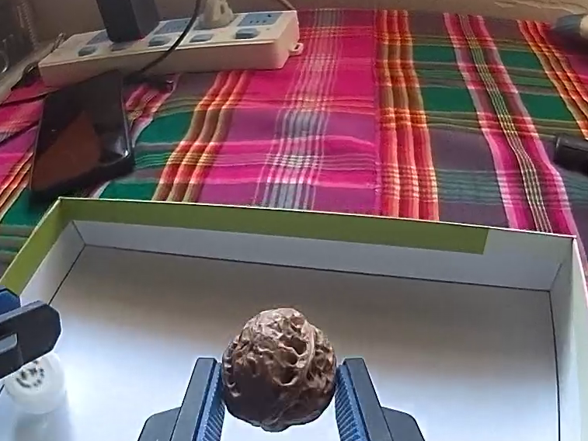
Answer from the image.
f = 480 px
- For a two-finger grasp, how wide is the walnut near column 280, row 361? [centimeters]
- 2.7 centimeters
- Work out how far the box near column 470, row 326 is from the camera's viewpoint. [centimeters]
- 18.4 centimeters
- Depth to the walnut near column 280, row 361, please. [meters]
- 0.107 meters
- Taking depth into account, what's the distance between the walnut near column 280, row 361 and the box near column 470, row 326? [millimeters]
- 110 millimeters
